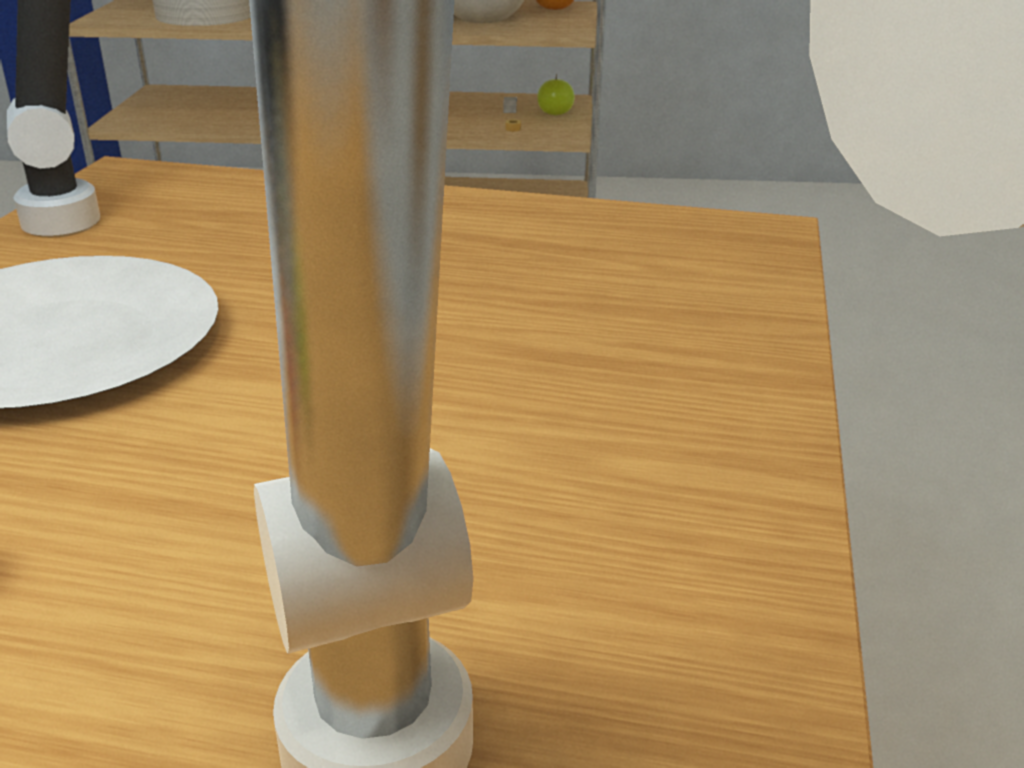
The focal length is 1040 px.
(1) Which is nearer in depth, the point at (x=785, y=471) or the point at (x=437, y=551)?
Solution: the point at (x=437, y=551)
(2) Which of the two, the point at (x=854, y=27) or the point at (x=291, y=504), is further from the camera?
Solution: the point at (x=291, y=504)
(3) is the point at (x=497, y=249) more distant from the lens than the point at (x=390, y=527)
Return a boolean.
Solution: true
